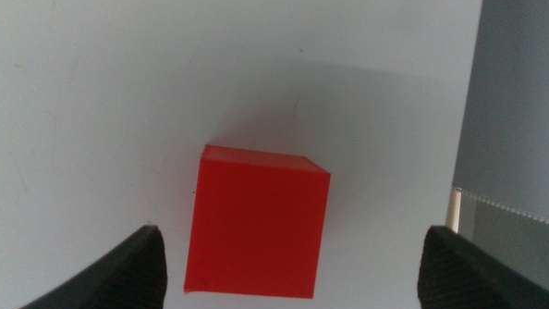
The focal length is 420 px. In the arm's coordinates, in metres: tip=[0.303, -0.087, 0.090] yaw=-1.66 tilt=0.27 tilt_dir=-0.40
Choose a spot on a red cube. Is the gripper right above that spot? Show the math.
Red cube: at (256, 219)
Spot straight below the gripper: (282, 226)
Gap right in the picture: about -0.009 m
Gap up in the picture: about 0.002 m
Picture right, in the arm's axes = (cos(yaw), sin(yaw)) = (cos(-1.66), sin(-1.66)) = (-0.089, -0.996)
Picture up, in the arm's axes = (-sin(yaw), cos(yaw)) = (0.996, -0.089)
Move = gap right * picture right + gap up * picture up = -0.009 * (-0.089, -0.996) + 0.002 * (0.996, -0.089) = (0.003, 0.009) m
New position = tip + move = (0.303, -0.087) + (0.003, 0.009) = (0.306, -0.078) m
Length of the move = sqrt(0.003^2 + 0.009^2) = 0.009 m
Lined up (within 0.02 m)? 0.009 < 0.02, so yes
